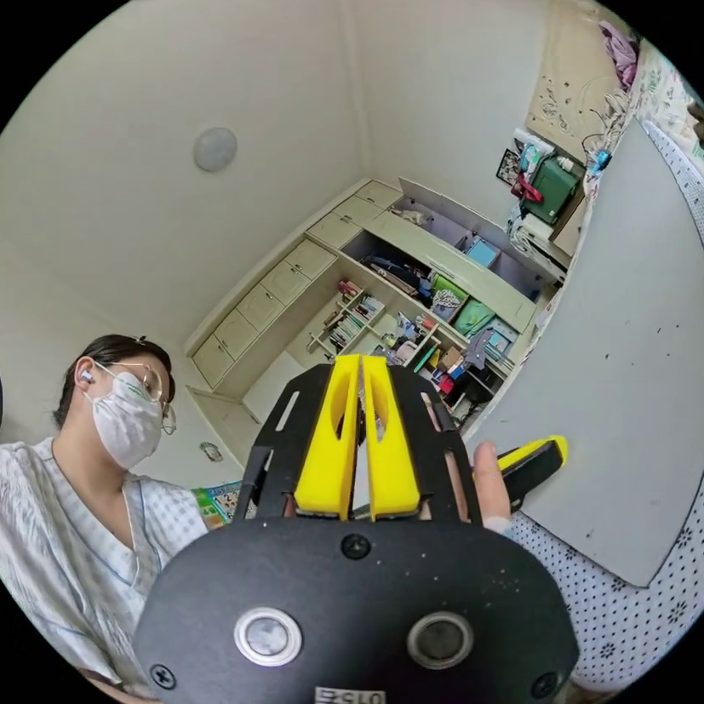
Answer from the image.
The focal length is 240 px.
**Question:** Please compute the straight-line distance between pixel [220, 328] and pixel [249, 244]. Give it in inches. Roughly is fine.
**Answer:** 47 in.

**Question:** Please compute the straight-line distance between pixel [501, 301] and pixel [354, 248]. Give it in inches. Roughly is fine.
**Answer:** 78 in.

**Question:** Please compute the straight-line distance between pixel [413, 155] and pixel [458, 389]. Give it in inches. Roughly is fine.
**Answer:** 116 in.

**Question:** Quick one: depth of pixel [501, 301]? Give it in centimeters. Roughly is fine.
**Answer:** 235 cm.

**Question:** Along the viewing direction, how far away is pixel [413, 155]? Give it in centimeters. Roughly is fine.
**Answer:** 237 cm.

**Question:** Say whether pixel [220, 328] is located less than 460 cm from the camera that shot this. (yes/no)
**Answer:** Yes.

